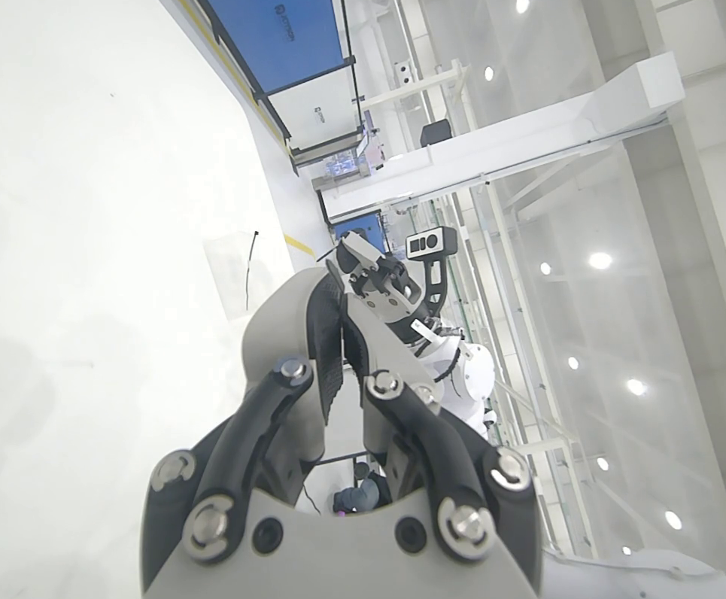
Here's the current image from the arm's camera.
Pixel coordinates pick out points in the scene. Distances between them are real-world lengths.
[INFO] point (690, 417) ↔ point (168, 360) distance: 439.6 cm
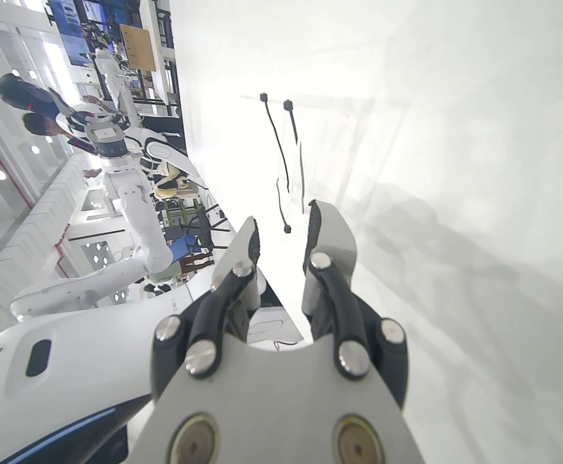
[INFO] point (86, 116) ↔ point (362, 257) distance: 66.9 cm
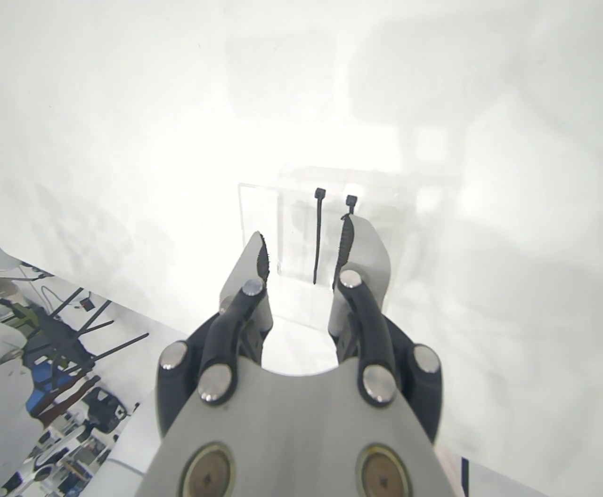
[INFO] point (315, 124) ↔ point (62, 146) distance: 29.1 cm
